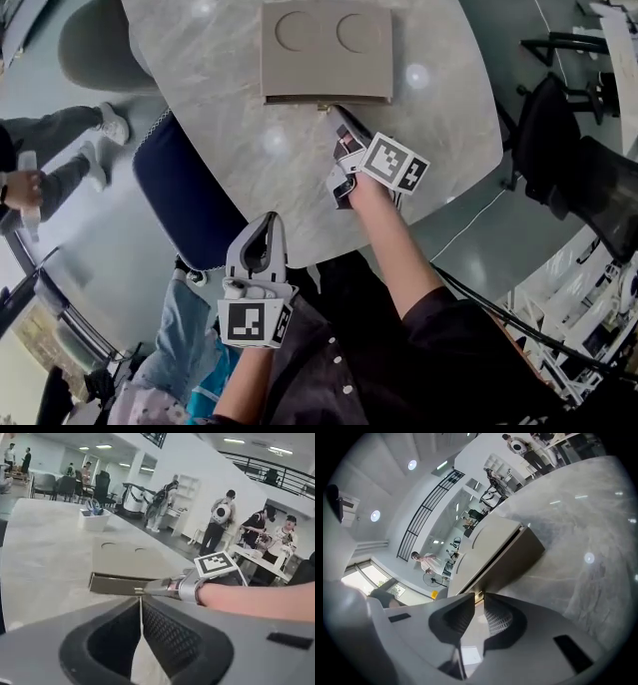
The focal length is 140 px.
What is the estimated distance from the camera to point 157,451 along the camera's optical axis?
4.327m

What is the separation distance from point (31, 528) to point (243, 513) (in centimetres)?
427.0

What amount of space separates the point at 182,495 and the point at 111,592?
4.484 m

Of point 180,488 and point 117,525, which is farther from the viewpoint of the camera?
point 180,488

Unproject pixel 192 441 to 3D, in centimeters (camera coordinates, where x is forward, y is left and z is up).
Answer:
(351.6, -127.3, 370.2)

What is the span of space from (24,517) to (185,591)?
650 millimetres

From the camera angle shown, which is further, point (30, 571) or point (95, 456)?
point (95, 456)

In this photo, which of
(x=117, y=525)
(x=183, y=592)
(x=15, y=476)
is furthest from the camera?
(x=15, y=476)

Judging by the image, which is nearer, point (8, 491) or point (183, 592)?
point (183, 592)

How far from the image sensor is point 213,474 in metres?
3.511

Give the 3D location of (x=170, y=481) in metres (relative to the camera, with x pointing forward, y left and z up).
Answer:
(4.306, -0.489, 2.603)

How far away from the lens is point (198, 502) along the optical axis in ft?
13.062

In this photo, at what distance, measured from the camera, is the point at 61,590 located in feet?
0.876

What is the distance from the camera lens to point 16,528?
1.123 feet

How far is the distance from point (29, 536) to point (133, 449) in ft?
18.177

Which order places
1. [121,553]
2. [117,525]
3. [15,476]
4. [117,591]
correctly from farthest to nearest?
[15,476] → [117,525] → [121,553] → [117,591]

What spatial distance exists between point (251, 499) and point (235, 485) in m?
0.589

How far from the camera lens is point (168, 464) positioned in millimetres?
4217

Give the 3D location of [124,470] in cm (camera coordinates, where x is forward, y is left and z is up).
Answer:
(571.6, 154.0, 417.3)

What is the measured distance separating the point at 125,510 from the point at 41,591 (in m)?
4.299

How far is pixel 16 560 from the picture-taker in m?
0.256

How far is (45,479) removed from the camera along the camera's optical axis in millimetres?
1943

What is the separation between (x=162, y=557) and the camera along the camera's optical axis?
1.615 feet
